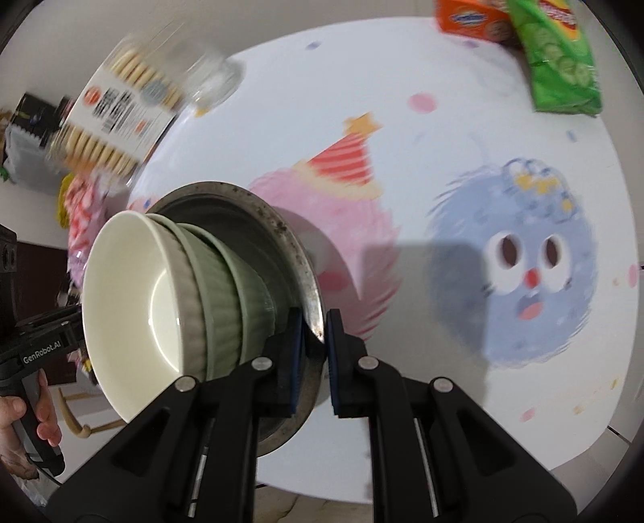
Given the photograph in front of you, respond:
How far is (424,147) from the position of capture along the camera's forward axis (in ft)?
0.549

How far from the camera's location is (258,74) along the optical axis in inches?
9.26

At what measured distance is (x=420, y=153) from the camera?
0.552 feet

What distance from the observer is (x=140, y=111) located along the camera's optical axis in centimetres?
22.8

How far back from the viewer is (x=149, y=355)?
0.144 m

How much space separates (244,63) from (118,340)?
34.1cm

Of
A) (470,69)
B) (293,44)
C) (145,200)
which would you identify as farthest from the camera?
(145,200)

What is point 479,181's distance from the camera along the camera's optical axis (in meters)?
0.151

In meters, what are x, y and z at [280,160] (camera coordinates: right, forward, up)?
(-0.027, 0.205, 0.081)

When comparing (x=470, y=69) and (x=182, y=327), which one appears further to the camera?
(x=470, y=69)

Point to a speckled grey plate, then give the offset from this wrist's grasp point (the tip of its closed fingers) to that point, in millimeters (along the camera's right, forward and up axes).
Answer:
(300, 258), offset (-7, -10, 34)

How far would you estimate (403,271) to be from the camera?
16.3cm

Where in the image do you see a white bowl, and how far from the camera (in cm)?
(133, 298), 14.5 cm

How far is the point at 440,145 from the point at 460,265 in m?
0.095

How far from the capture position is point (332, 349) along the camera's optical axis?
0.091 m

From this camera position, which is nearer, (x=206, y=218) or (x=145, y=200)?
(x=206, y=218)

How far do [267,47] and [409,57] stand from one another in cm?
18.6

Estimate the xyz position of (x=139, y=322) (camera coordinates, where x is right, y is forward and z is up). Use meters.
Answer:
(-0.129, 0.146, -0.052)

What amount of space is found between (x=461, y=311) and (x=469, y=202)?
0.259 ft
